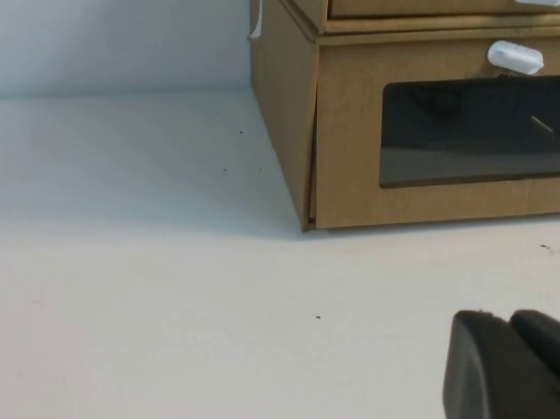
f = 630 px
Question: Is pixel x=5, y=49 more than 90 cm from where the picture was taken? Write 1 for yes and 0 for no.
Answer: 0

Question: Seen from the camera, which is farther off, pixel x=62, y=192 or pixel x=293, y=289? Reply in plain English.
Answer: Ranking pixel x=62, y=192 and pixel x=293, y=289 by depth, the farther comes out as pixel x=62, y=192.

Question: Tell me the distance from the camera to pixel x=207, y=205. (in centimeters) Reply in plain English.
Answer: In camera coordinates, pixel x=207, y=205 has a depth of 47.9 cm.

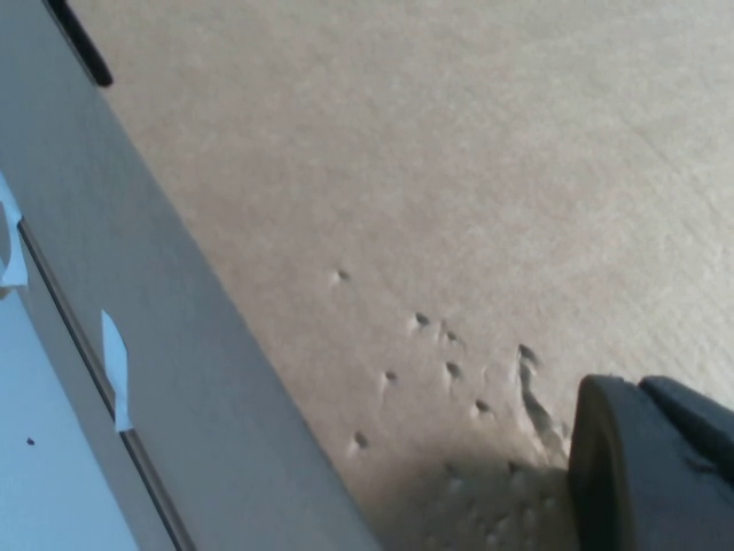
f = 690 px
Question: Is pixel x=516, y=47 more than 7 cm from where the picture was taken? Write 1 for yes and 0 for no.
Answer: 1

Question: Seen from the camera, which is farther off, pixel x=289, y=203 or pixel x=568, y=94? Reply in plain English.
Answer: Ranking pixel x=289, y=203 and pixel x=568, y=94 by depth, the farther comes out as pixel x=568, y=94.

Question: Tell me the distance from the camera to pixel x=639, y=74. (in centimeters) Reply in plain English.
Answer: In camera coordinates, pixel x=639, y=74 has a depth of 18.6 cm.

